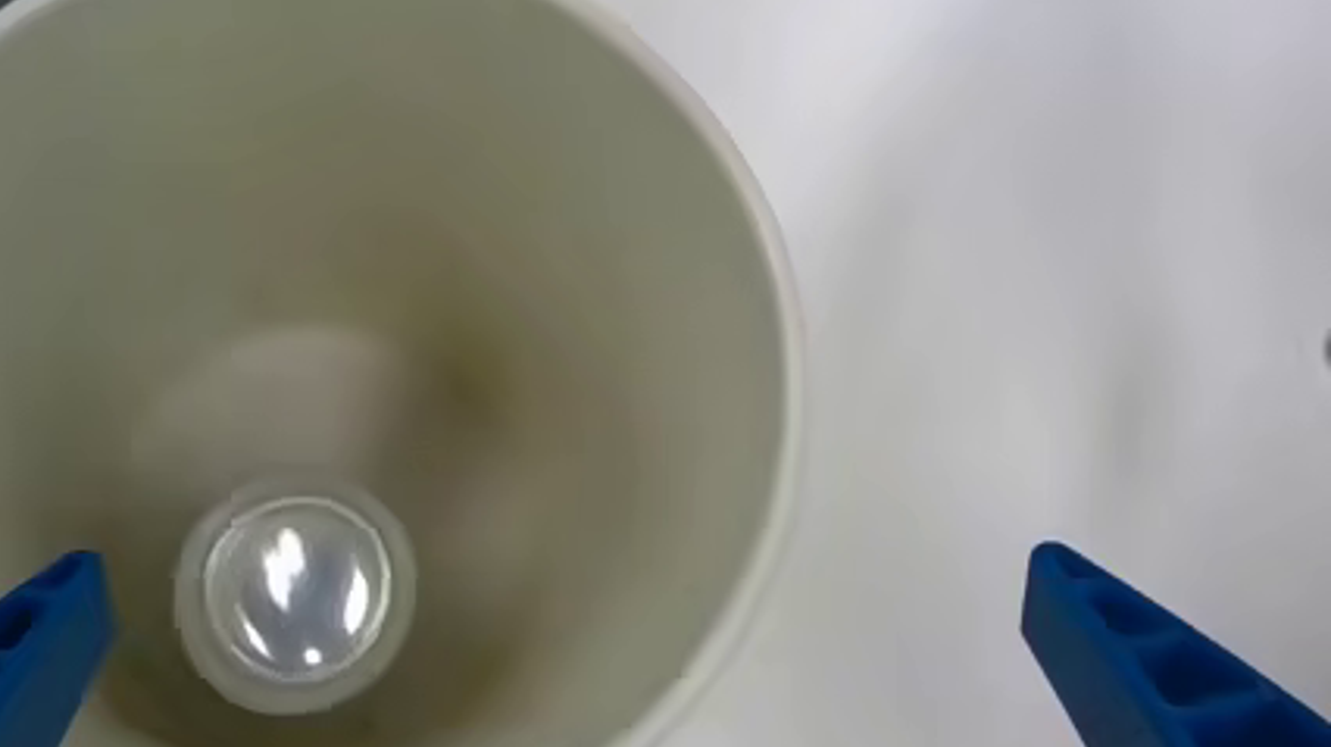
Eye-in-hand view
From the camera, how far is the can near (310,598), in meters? About 0.400 m.
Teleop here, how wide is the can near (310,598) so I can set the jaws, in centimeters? About 7.7 cm.
